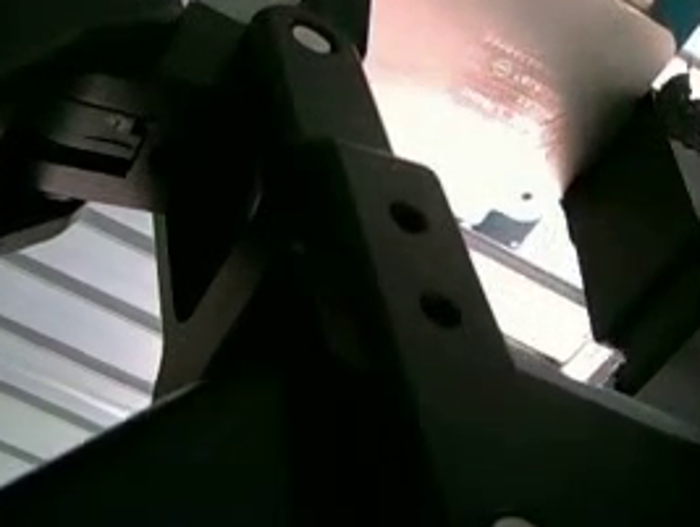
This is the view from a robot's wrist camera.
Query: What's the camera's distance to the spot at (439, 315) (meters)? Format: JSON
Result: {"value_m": 0.080}
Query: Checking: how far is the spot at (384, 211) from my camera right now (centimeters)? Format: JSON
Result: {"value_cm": 8.5}
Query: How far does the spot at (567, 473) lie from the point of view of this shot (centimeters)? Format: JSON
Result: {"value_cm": 7.2}
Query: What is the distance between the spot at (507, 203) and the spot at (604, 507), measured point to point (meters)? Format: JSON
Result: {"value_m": 0.083}
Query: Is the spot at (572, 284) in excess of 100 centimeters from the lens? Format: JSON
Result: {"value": false}
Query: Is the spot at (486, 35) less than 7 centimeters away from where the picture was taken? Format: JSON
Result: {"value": false}
